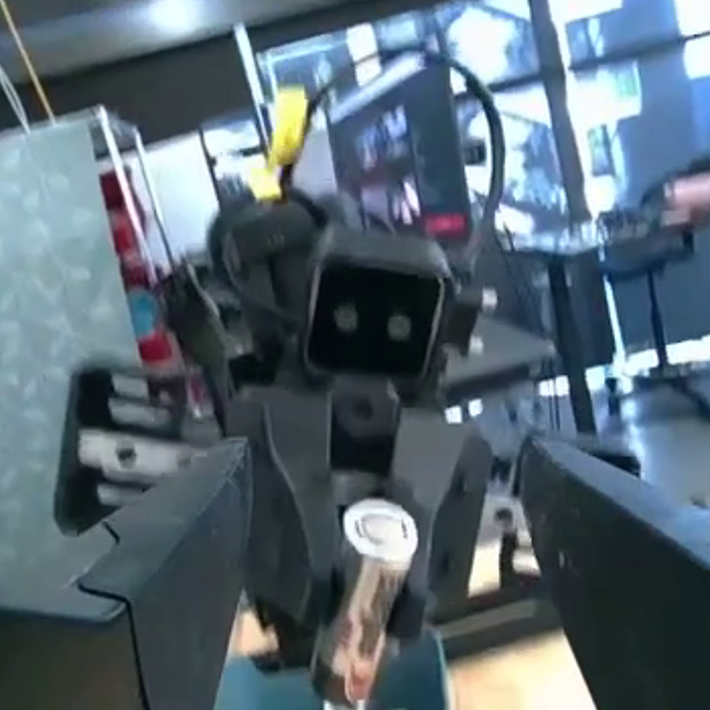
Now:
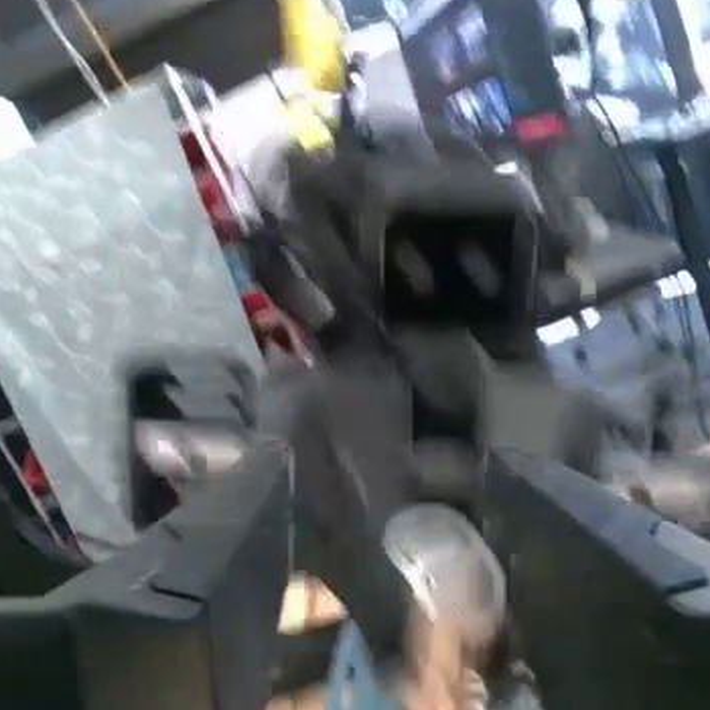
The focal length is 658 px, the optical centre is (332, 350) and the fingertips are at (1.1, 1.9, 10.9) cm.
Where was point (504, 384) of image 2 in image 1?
[414, 430]
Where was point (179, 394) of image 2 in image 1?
[115, 405]
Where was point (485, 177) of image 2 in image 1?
[411, 244]
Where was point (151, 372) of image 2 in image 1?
[98, 374]
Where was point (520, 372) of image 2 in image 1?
[428, 421]
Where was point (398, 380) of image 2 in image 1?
[322, 414]
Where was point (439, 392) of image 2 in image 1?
[358, 430]
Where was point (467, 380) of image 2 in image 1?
[384, 422]
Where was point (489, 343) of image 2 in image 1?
[402, 392]
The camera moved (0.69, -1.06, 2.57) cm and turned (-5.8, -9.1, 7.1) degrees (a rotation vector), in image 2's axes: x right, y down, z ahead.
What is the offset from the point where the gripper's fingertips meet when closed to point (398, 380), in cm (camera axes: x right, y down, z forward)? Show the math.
Match in image 1: (322, 414)
Lens distortion: small
With the camera's turn undone = (322, 414) rotated by (5.8, 9.1, -7.1) degrees = (431, 342)
Parallax in y = 342 − 380 = -38 px
Pixels from centre = 342 − 350 = -8 px
Depth = (focal length × move down − pixels from centre × move ahead) ÷ parallax = (658 × (-1.06) − (-8) × 2.57) ÷ (-38) = (-697.48 − (-20.56)) ÷ (-38) = -676.92 ÷ (-38) = 17.8 cm
Right of the camera = (x − centre x) × depth ÷ focal length = (398 − 332) × 17.8 ÷ 658 = 1.8 cm
Down from the camera = (y − centre y) × depth ÷ focal length = (380 − 350) × 17.8 ÷ 658 = 0.8 cm
Offset = (right, down, depth) − fingertips = (1.8, 0.8, 17.8) − (1.1, 1.9, 10.9) = (0.7, -1.1, 6.9) cm
If I closed now, would that point be between the fingertips? no
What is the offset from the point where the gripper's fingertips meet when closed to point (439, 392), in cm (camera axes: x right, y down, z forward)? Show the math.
Match in image 1: (358, 430)
Lens distortion: small
With the camera's turn undone = (358, 430) rotated by (5.8, 9.1, -7.1) degrees = (469, 354)
Parallax in y = 354 − 392 = -38 px
Pixels from centre = 354 − 350 = 4 px
Depth = (focal length × move down − pixels from centre × move ahead) ÷ parallax = (658 × (-1.06) − 4 × 2.57) ÷ (-38) = (-697.48 − 10.28) ÷ (-38) = -707.76 ÷ (-38) = 18.6 cm
Right of the camera = (x − centre x) × depth ÷ focal length = (439 − 332) × 18.6 ÷ 658 = 3.0 cm
Down from the camera = (y − centre y) × depth ÷ focal length = (392 − 350) × 18.6 ÷ 658 = 1.2 cm
Offset = (right, down, depth) − fingertips = (3.0, 1.2, 18.6) − (1.1, 1.9, 10.9) = (1.9, -0.7, 7.7) cm
If I closed now, would that point be between the fingertips? no
